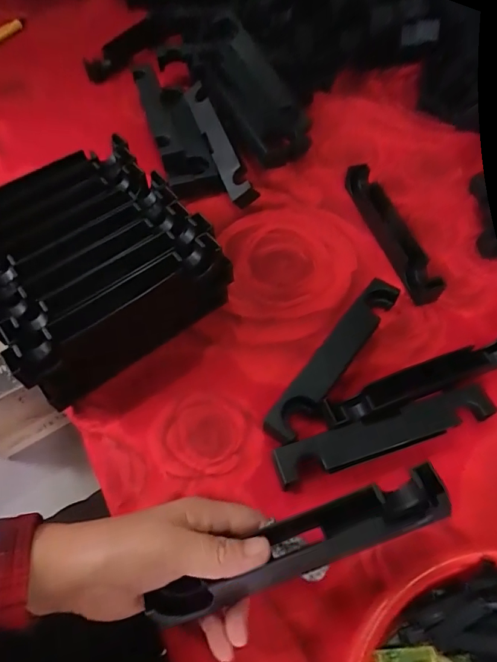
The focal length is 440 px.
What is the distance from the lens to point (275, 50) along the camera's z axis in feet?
2.195

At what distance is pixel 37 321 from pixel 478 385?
38.5cm

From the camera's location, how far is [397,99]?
70.4cm

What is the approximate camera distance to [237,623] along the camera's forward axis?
0.897 ft

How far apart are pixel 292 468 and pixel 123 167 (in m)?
0.328

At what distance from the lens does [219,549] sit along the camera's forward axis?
263 mm

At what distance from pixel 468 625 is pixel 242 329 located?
0.292 metres

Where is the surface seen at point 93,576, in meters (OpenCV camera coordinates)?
(-0.089, 0.141, 0.253)

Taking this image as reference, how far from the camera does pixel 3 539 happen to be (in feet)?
0.866

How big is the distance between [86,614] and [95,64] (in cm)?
71.4

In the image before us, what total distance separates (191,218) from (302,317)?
0.491 ft

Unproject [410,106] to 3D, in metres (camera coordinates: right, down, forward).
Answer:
(0.259, -0.359, 0.705)

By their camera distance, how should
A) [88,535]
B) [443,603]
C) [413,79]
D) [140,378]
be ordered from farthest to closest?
[413,79], [140,378], [443,603], [88,535]

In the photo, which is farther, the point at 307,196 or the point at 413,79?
the point at 413,79

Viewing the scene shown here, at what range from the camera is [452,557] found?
1.031ft

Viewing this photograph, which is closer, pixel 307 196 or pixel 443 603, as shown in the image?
pixel 443 603

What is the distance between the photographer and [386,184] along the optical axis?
23.51 inches

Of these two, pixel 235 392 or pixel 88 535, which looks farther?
pixel 235 392

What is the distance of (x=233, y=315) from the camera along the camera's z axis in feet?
1.486

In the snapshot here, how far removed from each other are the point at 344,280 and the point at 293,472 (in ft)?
0.763

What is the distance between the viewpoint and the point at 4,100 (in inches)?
25.61

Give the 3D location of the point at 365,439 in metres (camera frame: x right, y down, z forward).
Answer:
(0.097, 0.090, 0.365)

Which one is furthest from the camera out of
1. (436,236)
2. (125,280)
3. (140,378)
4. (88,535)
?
(436,236)
